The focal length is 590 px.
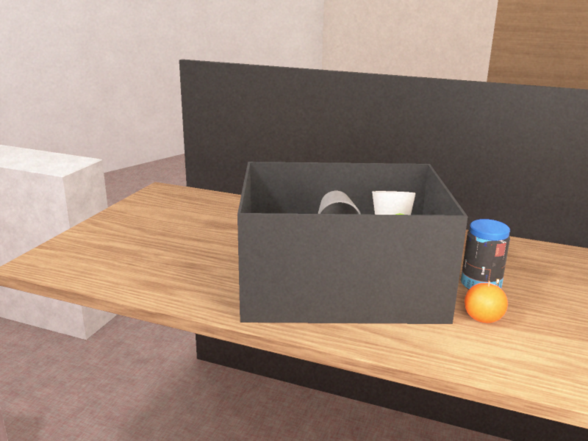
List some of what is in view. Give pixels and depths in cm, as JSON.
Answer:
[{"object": "jar", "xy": [485, 253], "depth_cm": 118.5}]

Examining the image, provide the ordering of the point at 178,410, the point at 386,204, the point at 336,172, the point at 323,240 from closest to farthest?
the point at 323,240 < the point at 386,204 < the point at 336,172 < the point at 178,410

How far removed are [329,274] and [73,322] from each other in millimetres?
1674

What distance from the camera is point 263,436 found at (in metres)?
1.94

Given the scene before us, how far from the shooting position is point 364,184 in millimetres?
1320

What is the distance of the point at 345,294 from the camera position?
1090 millimetres

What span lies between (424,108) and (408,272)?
722mm

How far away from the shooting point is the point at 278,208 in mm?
1340

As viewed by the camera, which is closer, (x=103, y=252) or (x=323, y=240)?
(x=323, y=240)

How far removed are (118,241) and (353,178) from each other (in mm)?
585

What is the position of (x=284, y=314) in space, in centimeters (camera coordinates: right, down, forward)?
(-1.8, 17.5, 110.5)

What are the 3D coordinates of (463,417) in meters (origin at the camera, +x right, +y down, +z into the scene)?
(0.563, 0.654, 1.973)

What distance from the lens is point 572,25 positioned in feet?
7.57

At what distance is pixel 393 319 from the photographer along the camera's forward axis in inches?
43.78

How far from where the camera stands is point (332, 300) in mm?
1095

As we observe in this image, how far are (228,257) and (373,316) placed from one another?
40.1 centimetres

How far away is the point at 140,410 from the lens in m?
2.04

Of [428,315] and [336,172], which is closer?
[428,315]
